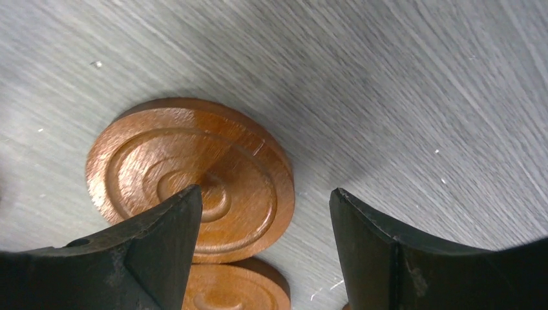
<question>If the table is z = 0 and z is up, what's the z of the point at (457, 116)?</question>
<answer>Roughly 0.0cm</answer>
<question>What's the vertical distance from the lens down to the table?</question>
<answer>Roughly 11.9cm</answer>
